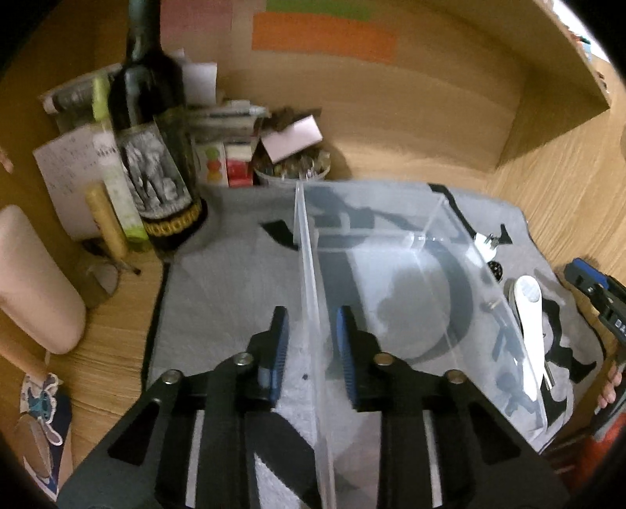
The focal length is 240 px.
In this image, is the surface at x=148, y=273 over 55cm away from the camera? no
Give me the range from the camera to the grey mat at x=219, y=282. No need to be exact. Looks like 22cm.
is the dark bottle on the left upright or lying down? upright
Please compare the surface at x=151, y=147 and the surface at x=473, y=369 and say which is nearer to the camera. Pretty sure it's the surface at x=151, y=147.
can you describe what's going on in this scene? a black gripper is reaching over a clear container on a grey cloth with black patterns, all on a wooden surface. a dark bottle with a picture label stands at the back left, near some papers, small boxes and a bowl of odds and ends. there's a white spoon-like utensil on the right, and part of a hand holding a dark tool at the right edge.
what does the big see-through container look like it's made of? plastic
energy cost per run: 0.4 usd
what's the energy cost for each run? 0.4 usd
